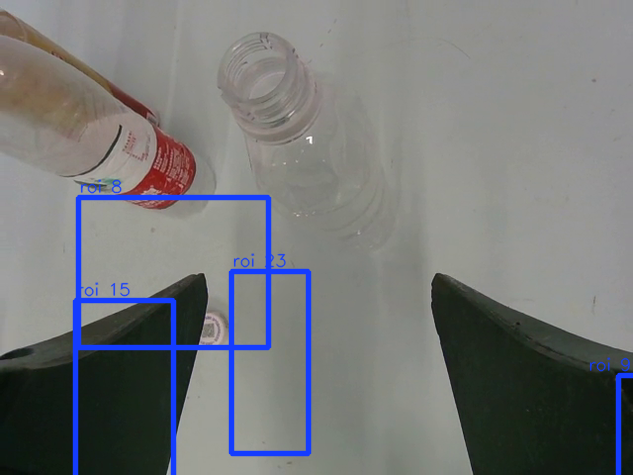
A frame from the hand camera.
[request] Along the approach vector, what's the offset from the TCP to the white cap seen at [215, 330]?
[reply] 0.061 meters
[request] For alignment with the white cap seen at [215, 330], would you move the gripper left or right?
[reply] Left
